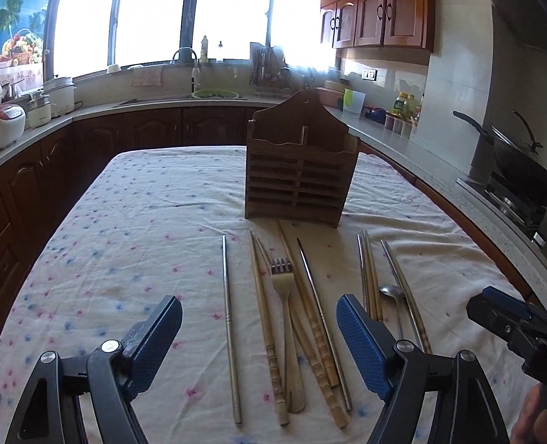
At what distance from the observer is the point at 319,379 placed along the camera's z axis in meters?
0.164

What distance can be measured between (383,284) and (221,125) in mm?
1260

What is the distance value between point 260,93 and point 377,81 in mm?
852

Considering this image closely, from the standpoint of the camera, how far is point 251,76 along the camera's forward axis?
1462 mm

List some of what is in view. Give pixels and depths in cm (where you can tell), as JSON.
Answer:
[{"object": "white flowered cloth", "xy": [131, 250], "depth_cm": 25.8}, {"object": "wok", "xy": [524, 164]}, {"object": "steel chopstick", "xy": [229, 324], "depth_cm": 19.9}, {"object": "wooden utensil holder", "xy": [300, 171], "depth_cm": 31.2}, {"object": "wooden fork", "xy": [287, 309], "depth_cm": 22.2}, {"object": "sink", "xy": [213, 93], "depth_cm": 137.9}]

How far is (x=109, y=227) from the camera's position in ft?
0.948

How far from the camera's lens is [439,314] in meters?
0.230

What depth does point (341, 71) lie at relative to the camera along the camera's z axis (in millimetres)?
1812

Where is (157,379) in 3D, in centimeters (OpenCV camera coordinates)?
(-8.9, 12.2, 14.4)

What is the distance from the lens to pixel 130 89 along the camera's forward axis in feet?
4.605

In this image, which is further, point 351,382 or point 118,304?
point 118,304

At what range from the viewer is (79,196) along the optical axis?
1170mm

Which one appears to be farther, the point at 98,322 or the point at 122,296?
the point at 122,296

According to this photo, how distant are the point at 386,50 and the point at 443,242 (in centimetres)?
123.0

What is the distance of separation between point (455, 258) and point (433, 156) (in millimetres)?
652

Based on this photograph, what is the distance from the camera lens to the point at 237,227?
326mm

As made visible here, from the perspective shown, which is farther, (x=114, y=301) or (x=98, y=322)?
(x=114, y=301)

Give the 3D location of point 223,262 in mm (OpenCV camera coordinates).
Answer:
(-56, 45, 265)
